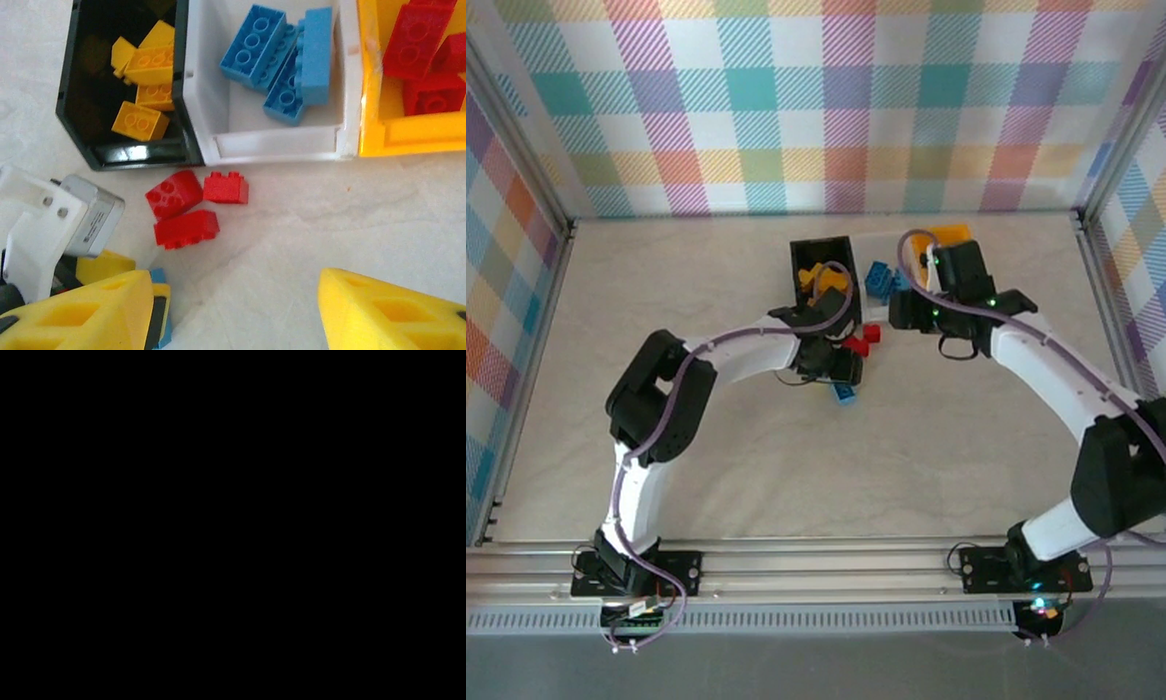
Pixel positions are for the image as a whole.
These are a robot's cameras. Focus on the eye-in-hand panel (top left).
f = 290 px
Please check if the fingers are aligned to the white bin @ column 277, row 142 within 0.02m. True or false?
False.
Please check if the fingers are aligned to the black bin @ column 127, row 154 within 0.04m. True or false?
False.
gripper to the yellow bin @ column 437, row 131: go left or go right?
Right.
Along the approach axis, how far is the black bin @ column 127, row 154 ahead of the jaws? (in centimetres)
Approx. 17.3cm.
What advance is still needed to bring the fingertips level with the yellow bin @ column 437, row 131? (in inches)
Approx. 4.7in.
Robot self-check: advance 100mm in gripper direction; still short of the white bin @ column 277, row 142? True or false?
True.
